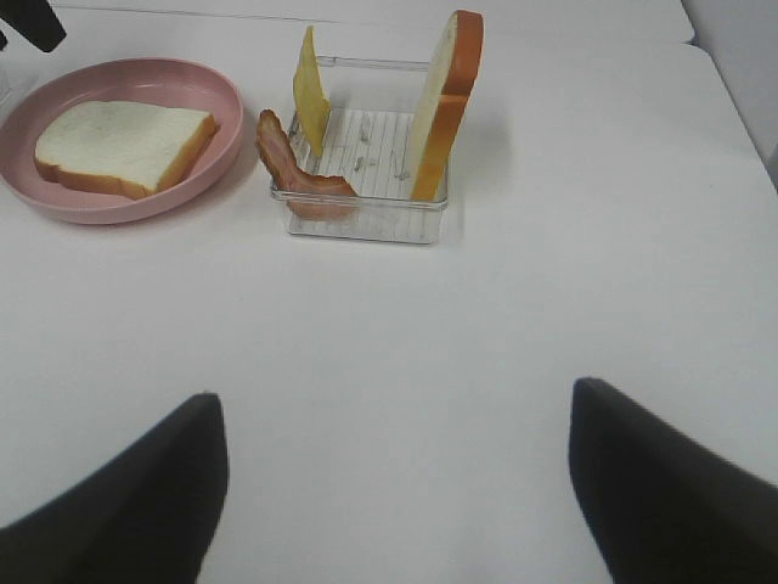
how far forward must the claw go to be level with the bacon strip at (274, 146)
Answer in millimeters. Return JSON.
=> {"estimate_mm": 344}
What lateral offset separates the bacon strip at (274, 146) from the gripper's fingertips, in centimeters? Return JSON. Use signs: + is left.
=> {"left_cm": 7.6}
